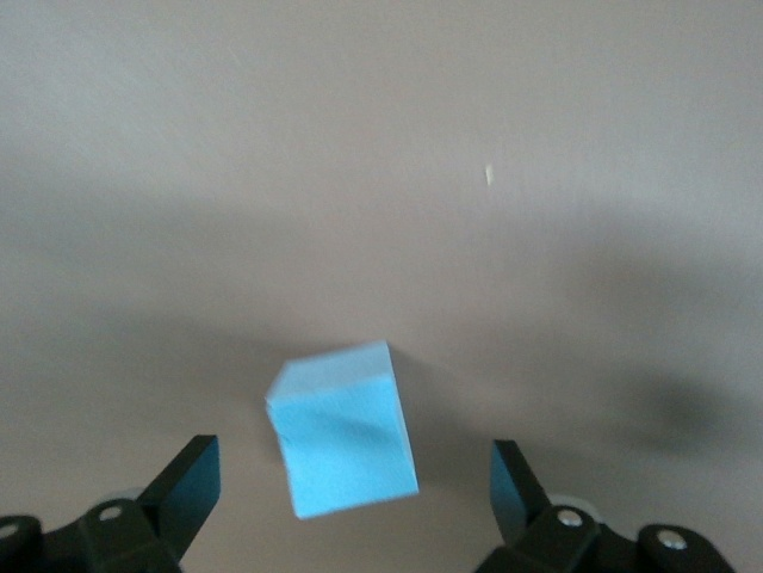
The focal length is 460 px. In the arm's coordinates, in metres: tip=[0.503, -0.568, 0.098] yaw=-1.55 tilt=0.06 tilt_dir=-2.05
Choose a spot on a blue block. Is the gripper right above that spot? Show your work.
Blue block: at (343, 431)
Spot straight below the gripper: (357, 423)
Error right in the image ≈ -0.006 m
Error up in the image ≈ -0.003 m
Image right, in the arm's axes = (cos(yaw), sin(yaw)) = (cos(-1.55), sin(-1.55)) = (0.021, -1.000)
Image up, in the arm's axes = (-sin(yaw), cos(yaw)) = (1.000, 0.021)
Move = error right × image right + error up × image up = -0.006 × (0.021, -1.000) + (-0.003) × (1.000, 0.021) = (-0.003, 0.006) m
Target = tip + move = (0.503, -0.568) + (-0.003, 0.006) = (0.500, -0.562) m
Length of the move = √((-0.003)² + 0.006²) = 0.007 m
Lined up (within 0.02 m)? 0.007 < 0.02, so yes
